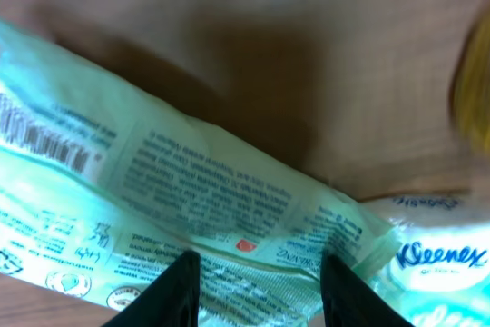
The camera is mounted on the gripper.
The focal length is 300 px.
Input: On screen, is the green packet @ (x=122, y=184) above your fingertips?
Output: yes
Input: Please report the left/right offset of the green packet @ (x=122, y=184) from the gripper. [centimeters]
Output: 3.9 left
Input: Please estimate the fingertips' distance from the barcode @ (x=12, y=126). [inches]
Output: 3.2
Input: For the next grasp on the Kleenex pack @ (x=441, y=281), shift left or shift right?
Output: right
